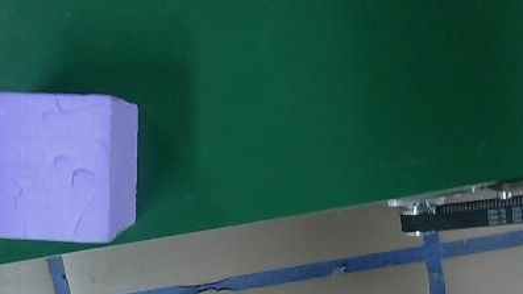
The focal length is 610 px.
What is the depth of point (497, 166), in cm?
30.6
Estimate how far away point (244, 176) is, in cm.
31.0
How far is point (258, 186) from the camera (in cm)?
31.1
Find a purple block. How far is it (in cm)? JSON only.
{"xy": [55, 156], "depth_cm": 25.7}
